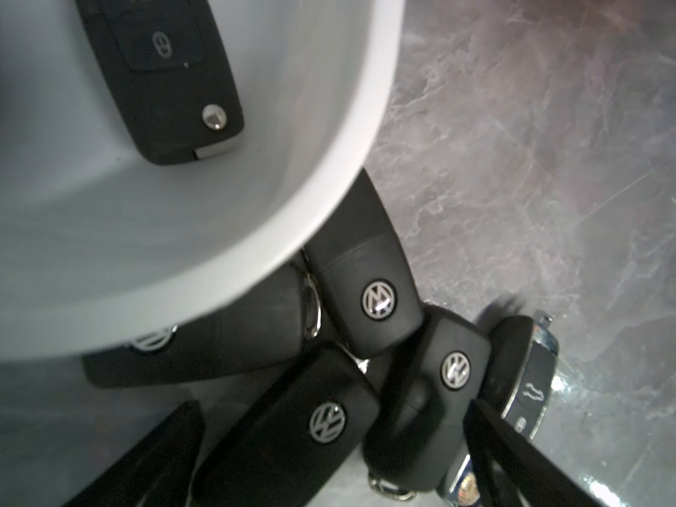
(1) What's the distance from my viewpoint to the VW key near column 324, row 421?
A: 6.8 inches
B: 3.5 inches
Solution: B
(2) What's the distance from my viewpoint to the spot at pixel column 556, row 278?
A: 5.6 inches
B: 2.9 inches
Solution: A
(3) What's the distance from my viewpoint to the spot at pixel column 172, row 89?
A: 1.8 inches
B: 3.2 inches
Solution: B
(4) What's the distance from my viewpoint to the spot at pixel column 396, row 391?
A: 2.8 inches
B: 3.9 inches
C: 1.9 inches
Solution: B
